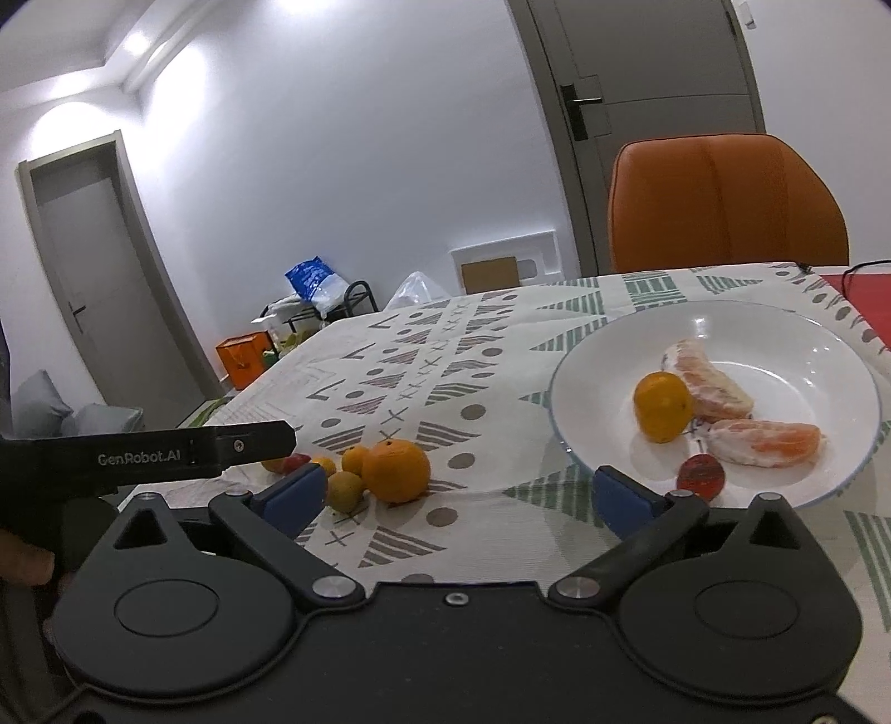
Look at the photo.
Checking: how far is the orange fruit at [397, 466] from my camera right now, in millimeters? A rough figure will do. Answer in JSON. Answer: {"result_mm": 235}
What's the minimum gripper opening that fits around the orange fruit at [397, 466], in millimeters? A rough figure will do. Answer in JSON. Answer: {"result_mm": 41}
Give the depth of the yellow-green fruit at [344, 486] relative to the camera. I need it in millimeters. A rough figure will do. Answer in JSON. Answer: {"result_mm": 246}
